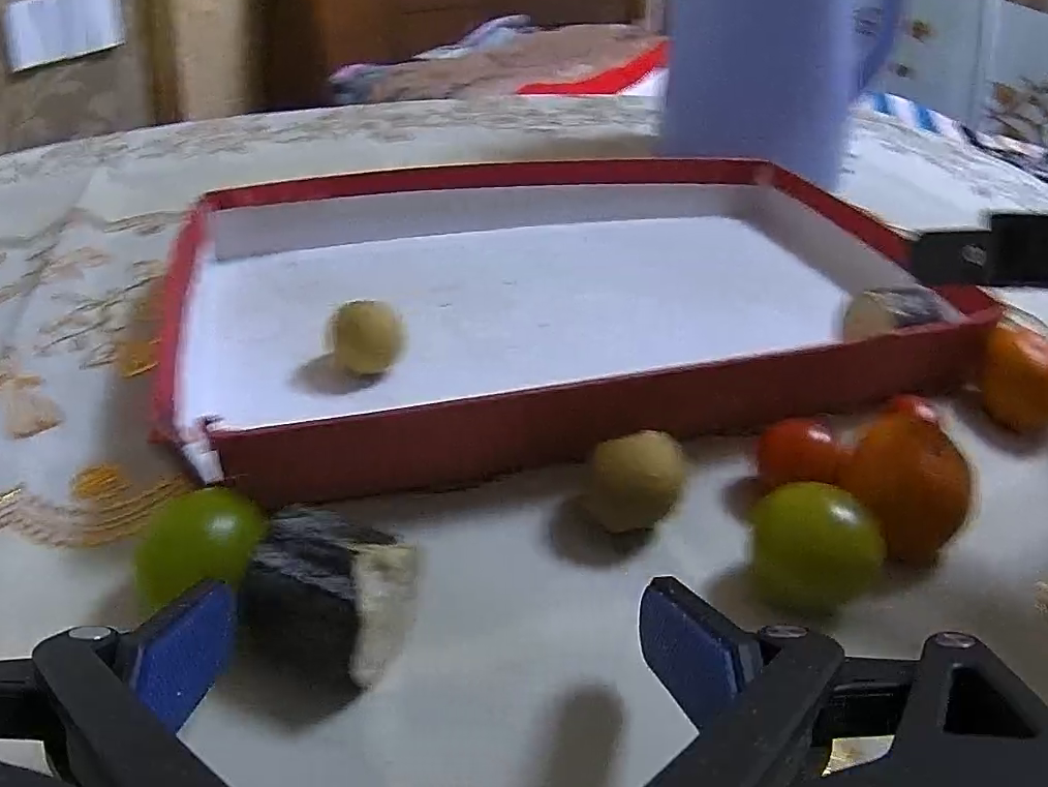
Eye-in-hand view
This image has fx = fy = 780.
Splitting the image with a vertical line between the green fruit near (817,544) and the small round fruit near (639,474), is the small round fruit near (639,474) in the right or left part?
Left
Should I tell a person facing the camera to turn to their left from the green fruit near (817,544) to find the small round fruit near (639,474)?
No
